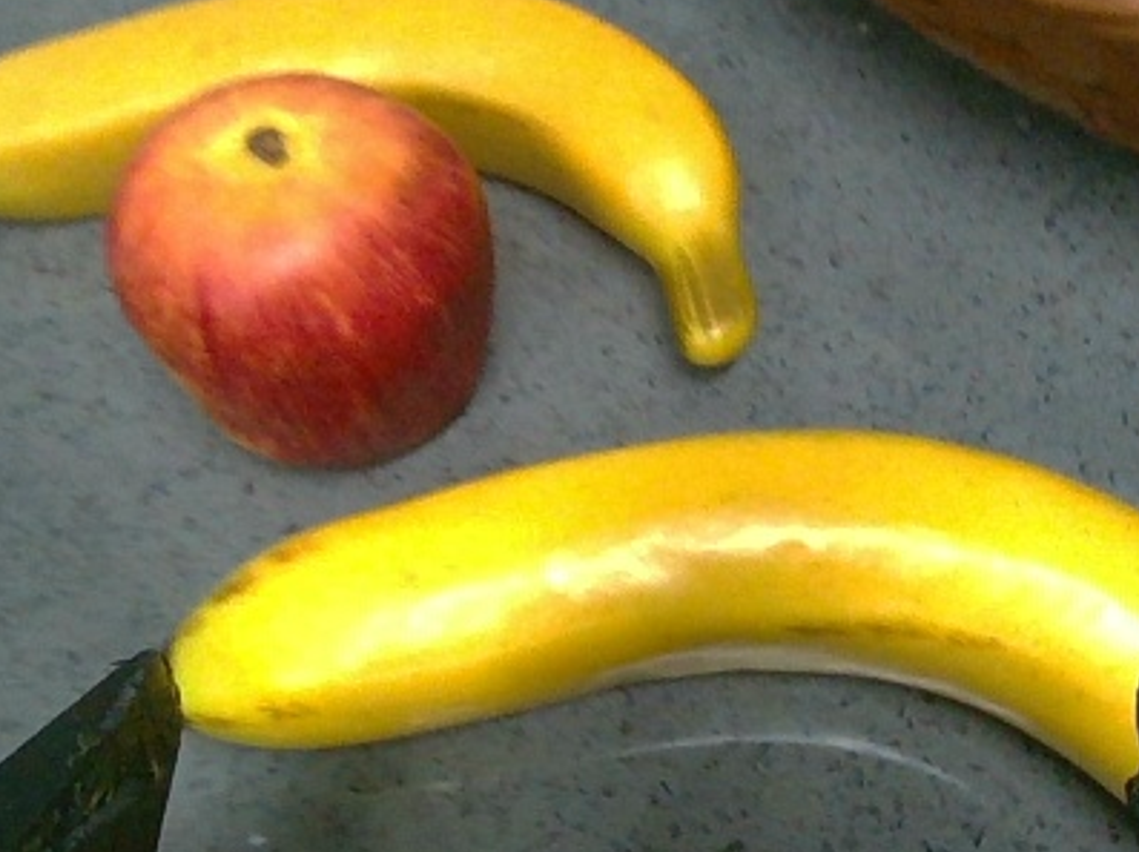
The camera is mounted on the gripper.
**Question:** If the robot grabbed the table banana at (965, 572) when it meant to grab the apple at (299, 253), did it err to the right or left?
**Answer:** Right.

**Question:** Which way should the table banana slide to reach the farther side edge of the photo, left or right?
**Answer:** Left.

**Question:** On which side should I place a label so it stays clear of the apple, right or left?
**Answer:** Right.

